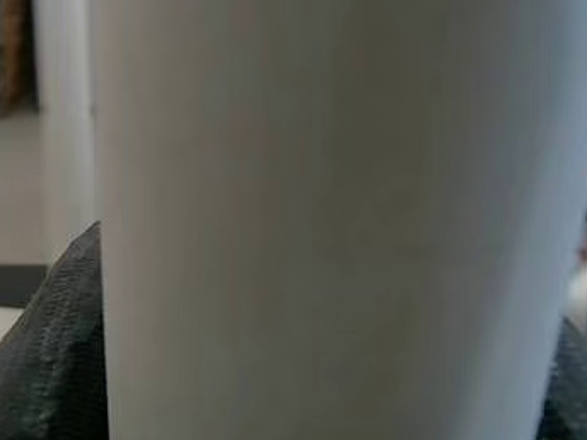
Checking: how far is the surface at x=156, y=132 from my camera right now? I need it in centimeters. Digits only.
6.0
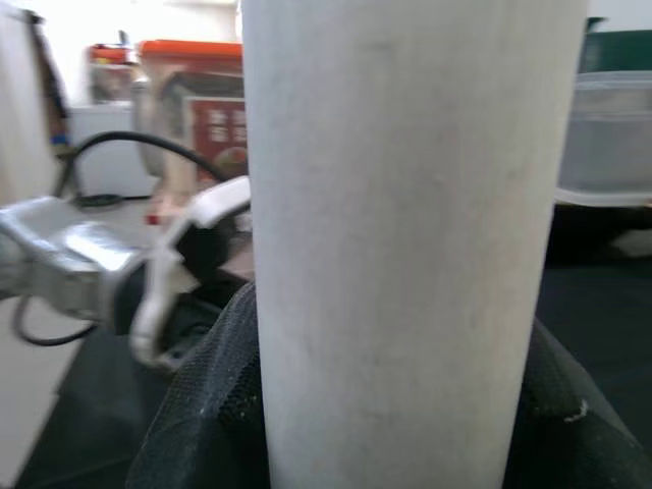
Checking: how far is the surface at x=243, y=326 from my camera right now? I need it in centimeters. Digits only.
6.7
